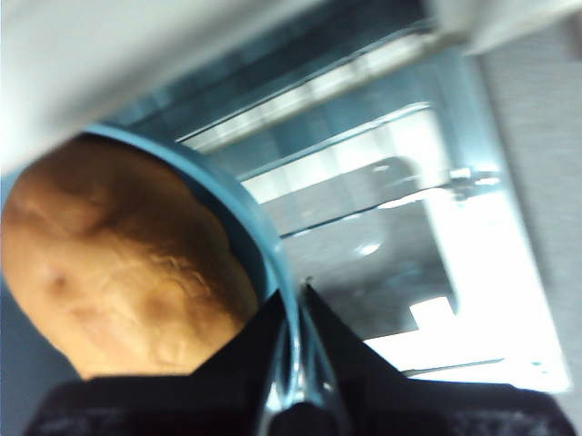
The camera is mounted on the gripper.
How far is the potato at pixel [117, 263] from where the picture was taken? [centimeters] That's 10.6 cm.
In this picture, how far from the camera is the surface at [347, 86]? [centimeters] It's roughly 20.0 cm from the lens.
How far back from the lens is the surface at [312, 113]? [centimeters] Maybe 21.5 cm.
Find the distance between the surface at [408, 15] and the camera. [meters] Depth: 0.182 m.
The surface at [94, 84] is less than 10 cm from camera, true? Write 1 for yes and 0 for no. 0
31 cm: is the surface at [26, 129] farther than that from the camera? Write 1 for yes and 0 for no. 0
